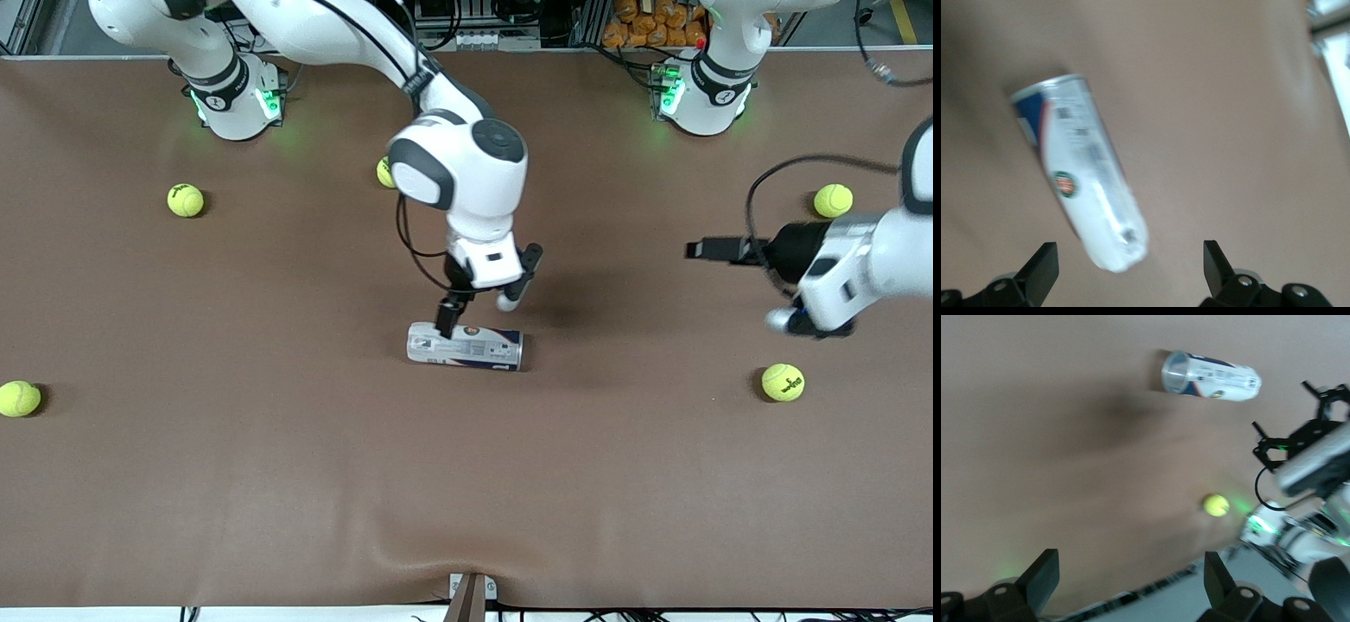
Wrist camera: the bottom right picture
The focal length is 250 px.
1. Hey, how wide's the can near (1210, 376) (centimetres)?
6.9
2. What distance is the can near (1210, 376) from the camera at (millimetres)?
454
